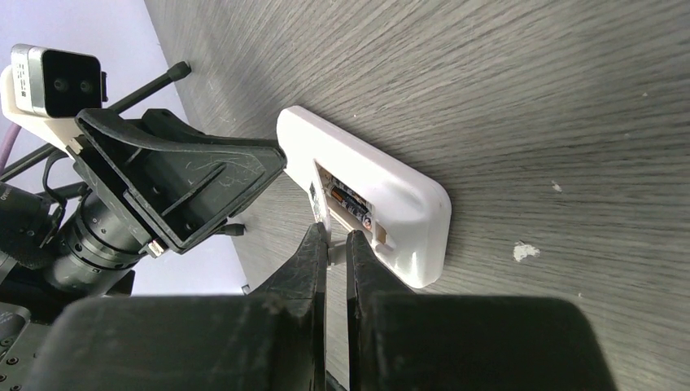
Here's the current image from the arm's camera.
The real-world distance between the spot at (446, 110) and the spot at (338, 31) is approximately 70 mm.
The spot at (27, 325) sits 232 mm from the camera.
In this image, the depth of the spot at (514, 125) is roughly 105 mm.
Of the spot at (49, 309) and the spot at (338, 31), the one nearer the lens is the spot at (338, 31).
